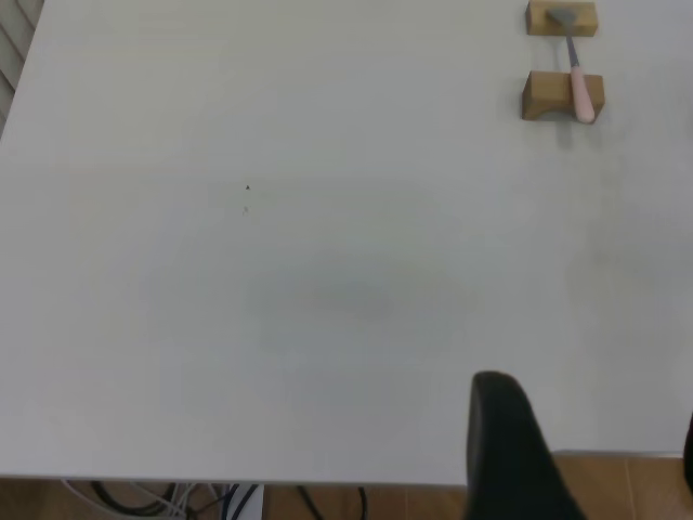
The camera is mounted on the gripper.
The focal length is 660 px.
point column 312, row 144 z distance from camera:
56.5 cm
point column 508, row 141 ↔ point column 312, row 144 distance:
16.6 cm
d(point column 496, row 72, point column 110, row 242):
36.2 cm
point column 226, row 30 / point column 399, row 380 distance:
36.8 cm
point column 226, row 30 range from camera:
62.2 cm
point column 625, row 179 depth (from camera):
54.6 cm
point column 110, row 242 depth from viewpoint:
52.5 cm
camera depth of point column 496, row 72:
59.7 cm
